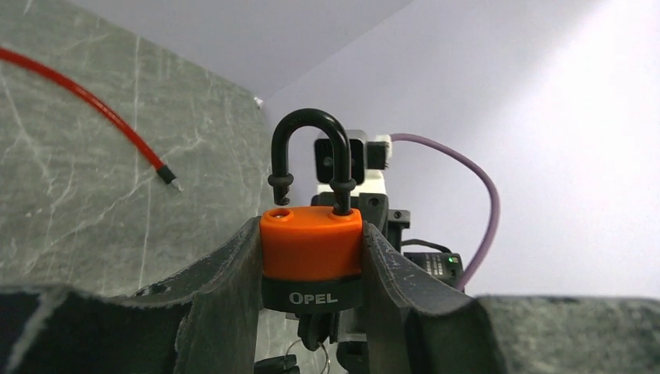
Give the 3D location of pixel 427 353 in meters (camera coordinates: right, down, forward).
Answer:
(0.016, 0.027, 0.055)

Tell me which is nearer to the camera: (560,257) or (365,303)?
(365,303)

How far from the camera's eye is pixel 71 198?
379 mm

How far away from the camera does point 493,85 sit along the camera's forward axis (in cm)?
70.7

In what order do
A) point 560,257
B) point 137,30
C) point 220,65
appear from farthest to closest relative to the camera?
point 220,65
point 560,257
point 137,30

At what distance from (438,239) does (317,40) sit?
0.53 m

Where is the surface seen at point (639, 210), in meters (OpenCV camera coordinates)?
(0.552, 0.042, 0.596)

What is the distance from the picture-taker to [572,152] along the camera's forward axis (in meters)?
0.64

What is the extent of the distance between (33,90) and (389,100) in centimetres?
64.0

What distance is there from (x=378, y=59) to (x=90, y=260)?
2.312 feet

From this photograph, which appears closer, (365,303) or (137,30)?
(365,303)

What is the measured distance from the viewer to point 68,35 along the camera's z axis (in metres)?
0.47

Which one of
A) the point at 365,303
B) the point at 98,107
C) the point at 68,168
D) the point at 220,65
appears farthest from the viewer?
the point at 220,65

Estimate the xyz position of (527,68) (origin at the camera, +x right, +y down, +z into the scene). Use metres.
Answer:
(0.400, -0.240, 0.683)

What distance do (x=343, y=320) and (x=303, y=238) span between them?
59mm

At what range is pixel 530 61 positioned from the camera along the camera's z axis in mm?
682

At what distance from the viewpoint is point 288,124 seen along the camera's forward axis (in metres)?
0.14

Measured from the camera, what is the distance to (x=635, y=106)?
0.61 meters

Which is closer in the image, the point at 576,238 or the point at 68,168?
the point at 68,168

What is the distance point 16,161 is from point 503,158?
761mm

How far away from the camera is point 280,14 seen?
68.9 cm

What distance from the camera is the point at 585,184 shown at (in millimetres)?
630

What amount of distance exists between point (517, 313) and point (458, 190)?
732 millimetres
